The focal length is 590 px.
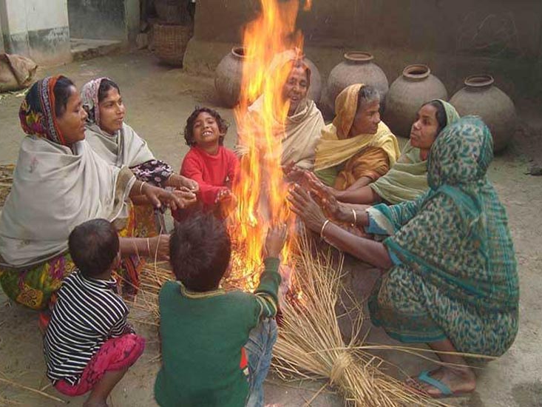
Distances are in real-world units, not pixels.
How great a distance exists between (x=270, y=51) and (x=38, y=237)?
5243mm

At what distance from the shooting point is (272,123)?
16.1ft

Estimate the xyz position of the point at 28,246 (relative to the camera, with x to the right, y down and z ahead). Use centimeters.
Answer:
(-144, 25, 349)

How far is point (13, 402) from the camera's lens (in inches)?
123

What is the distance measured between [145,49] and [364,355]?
36.4ft

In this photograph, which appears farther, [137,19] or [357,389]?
[137,19]

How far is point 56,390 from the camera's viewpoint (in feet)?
10.6

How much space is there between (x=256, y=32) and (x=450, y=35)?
9.18 feet

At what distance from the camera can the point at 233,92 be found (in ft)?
28.4

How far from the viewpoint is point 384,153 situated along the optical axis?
4.59 m

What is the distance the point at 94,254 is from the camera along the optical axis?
2926mm

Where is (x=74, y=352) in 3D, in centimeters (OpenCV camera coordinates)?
(-99, 75, 295)

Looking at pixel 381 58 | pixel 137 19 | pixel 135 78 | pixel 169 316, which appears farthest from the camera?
pixel 137 19

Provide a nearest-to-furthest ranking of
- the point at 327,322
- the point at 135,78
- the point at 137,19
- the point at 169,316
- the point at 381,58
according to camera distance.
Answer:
the point at 169,316, the point at 327,322, the point at 381,58, the point at 135,78, the point at 137,19

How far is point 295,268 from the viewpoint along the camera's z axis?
405 cm

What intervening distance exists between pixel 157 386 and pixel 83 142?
1.76m

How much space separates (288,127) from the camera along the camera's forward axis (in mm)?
4965

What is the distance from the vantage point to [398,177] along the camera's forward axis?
4.26 metres

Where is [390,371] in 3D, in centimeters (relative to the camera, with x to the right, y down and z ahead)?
(70, 98, 342)

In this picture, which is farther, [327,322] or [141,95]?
[141,95]

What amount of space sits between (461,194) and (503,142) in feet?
15.3

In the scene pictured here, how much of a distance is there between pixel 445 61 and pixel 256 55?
274cm
